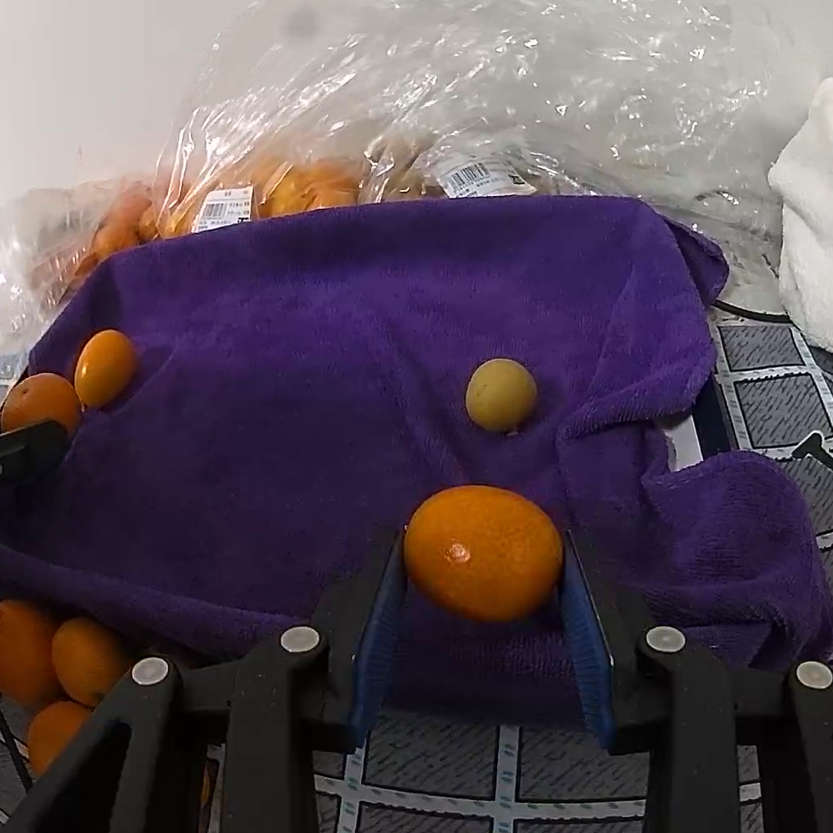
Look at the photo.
In the frame, the purple towel at pixel x=290, y=414 relative to the small orange at pixel x=482, y=551 is on the left.
In the image, the small yellow-green fruit at pixel x=501, y=392 is, relative to the purple towel at pixel x=290, y=414, on the right.
the depth move for the small orange at pixel x=482, y=551 to reach the small yellow-green fruit at pixel x=501, y=392, relative to the camera, is farther
toward the purple towel at pixel x=290, y=414, the camera-relative depth direction for the small orange at pixel x=482, y=551: farther
